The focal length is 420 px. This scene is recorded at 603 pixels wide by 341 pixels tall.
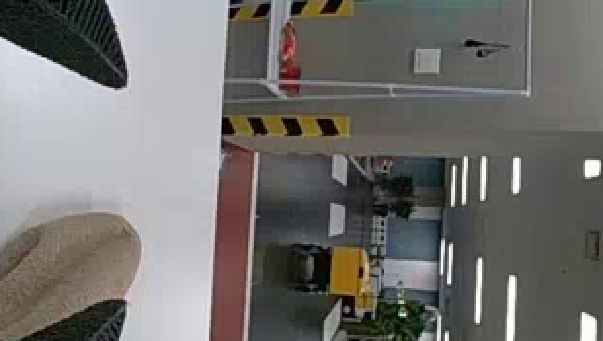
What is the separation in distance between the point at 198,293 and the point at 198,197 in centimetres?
13.0

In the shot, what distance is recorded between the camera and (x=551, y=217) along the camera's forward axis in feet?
15.283

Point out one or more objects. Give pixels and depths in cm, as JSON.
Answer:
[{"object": "towel", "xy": [67, 273], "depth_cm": 31.8}]

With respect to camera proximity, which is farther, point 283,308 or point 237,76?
point 283,308

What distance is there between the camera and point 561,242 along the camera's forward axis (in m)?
4.312

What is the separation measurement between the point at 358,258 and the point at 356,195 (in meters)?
5.311

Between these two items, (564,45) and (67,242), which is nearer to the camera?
(67,242)

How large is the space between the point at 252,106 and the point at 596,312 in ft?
10.856

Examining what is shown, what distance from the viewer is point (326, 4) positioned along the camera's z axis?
7.421 ft

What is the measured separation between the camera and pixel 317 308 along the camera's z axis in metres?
5.794

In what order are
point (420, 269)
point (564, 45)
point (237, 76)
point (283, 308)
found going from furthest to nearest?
point (420, 269)
point (283, 308)
point (237, 76)
point (564, 45)

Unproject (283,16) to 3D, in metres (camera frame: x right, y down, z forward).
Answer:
(-0.084, -0.734, 2.055)

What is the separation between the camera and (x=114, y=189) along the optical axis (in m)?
0.392

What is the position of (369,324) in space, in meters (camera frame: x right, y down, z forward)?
(1.426, 3.225, 8.677)

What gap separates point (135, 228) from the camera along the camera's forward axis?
424mm

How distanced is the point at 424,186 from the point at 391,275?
319.6 centimetres

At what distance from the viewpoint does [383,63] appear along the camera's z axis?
85.25 inches

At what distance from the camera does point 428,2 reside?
2.154 metres
